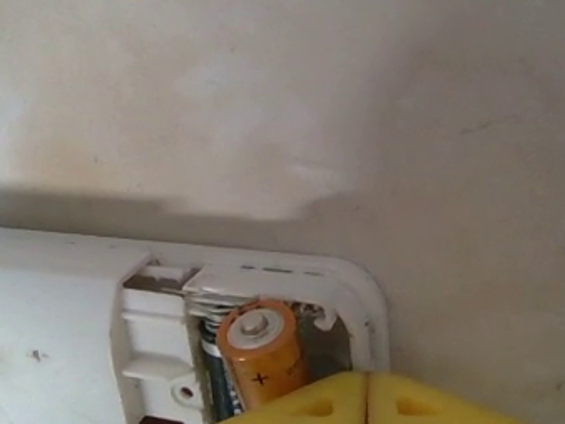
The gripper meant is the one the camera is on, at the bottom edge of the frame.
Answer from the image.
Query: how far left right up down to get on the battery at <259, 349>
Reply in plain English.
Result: The end effector points straight at the battery at <259, 349> after shifting 0.014 m to the left and 0.014 m up.
